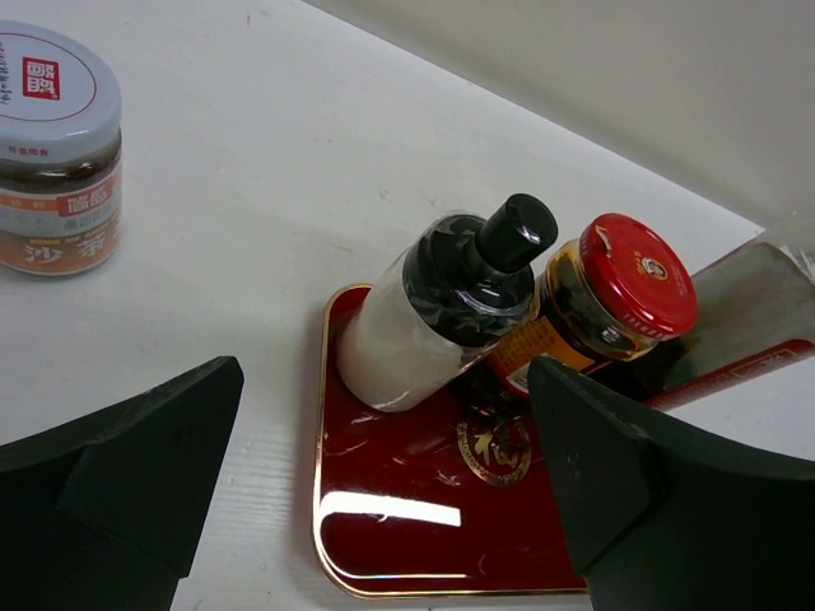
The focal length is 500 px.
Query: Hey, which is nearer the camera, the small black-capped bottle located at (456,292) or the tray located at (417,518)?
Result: The small black-capped bottle, I think.
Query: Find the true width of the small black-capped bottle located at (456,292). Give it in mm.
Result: Best guess: 56mm.
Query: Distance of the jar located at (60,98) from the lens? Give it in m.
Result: Around 0.183m.
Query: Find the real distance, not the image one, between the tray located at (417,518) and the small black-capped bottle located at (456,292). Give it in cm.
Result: I'd say 13.5cm.
